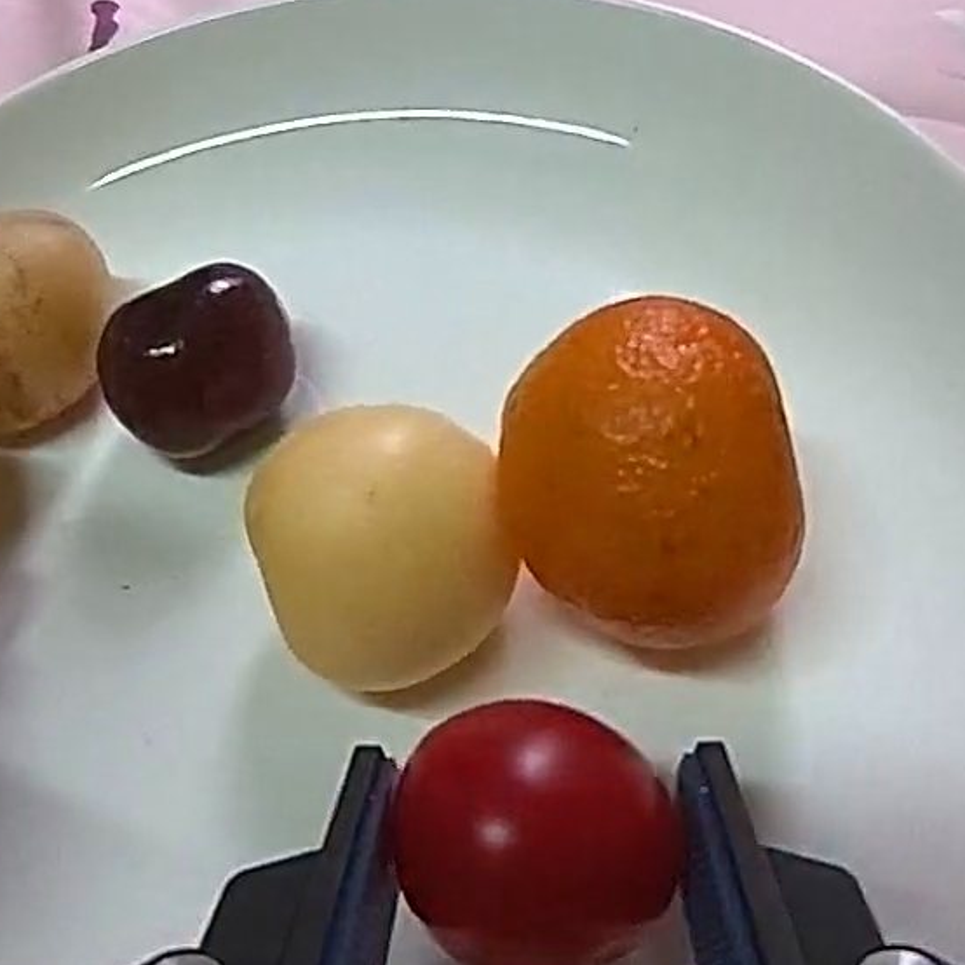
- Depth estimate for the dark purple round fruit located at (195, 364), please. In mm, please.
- Maybe 164 mm.
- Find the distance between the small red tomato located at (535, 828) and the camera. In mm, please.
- It's roughly 101 mm from the lens.
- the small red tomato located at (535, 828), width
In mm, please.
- 31 mm or so.
